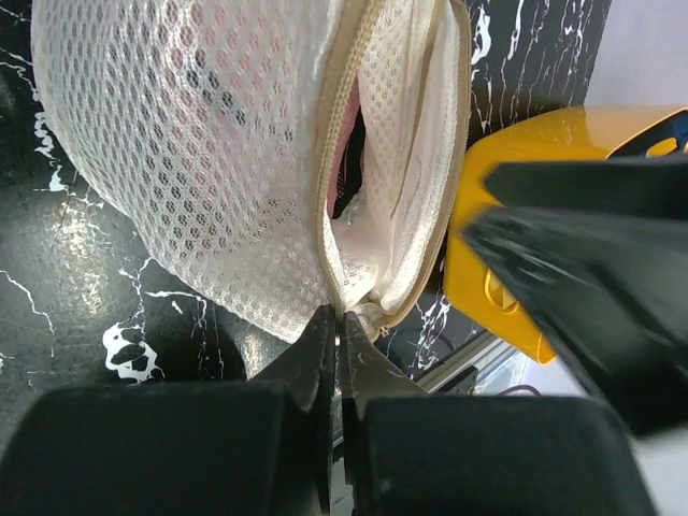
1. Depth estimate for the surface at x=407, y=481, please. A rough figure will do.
0.03m
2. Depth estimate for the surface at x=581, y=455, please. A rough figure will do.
0.03m
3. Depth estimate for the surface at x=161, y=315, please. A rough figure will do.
0.24m
